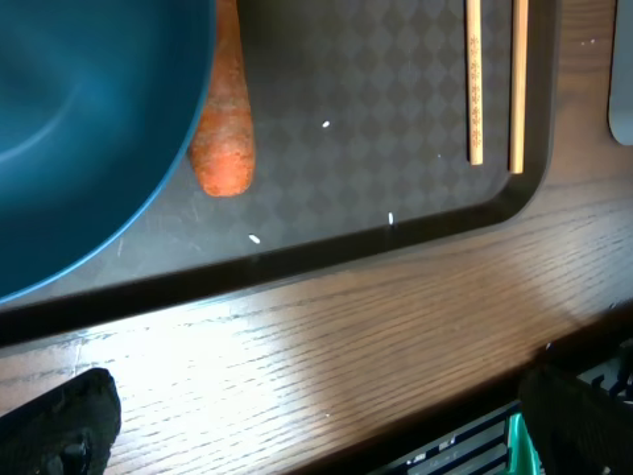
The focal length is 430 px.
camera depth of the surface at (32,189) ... 17.3 cm
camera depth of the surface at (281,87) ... 21.0 cm
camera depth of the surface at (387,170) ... 24.4 cm
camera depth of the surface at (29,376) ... 19.6 cm
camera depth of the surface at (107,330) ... 20.5 cm
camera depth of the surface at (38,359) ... 19.6 cm
